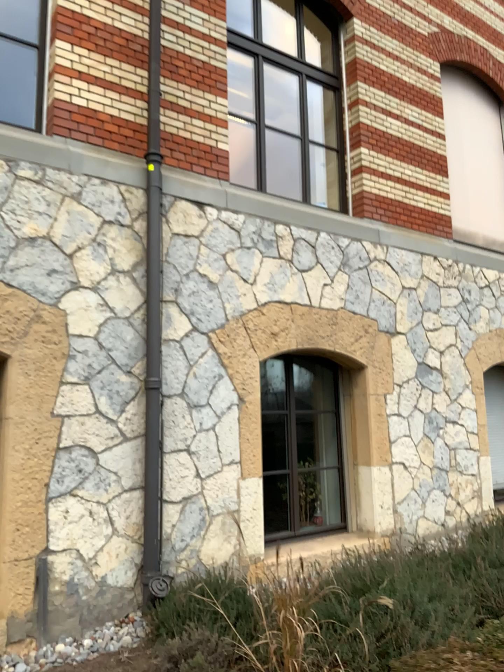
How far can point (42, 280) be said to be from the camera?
3.83 meters

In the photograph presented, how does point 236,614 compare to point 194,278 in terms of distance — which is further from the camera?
point 194,278

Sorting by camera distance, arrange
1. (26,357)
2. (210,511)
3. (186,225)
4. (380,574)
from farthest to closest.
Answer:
(186,225) → (210,511) → (26,357) → (380,574)

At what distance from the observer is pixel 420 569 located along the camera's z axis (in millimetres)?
3436

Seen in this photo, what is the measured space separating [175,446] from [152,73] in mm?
2985

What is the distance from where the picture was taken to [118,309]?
4129mm

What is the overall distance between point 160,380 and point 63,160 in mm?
1749

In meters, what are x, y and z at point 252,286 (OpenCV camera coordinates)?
(0.01, -0.37, 4.88)

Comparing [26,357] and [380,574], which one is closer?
[380,574]

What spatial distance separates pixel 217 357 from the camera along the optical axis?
15.0 ft

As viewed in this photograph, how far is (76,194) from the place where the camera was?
406 centimetres

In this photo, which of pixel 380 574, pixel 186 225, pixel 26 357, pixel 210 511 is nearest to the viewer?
pixel 380 574

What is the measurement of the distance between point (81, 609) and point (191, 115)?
397cm

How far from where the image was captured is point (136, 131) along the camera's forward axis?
179 inches

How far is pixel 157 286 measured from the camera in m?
4.33

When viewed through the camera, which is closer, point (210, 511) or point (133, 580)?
point (133, 580)

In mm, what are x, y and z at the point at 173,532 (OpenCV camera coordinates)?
(-569, 1494, 4105)

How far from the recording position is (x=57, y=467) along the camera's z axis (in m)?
3.71

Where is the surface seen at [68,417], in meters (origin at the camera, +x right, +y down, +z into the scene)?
(-1.24, 0.60, 3.80)

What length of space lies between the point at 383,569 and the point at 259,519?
1.45 meters

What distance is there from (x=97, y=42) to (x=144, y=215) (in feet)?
4.76

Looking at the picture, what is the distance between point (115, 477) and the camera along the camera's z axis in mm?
3938

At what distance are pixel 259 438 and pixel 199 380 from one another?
0.84m
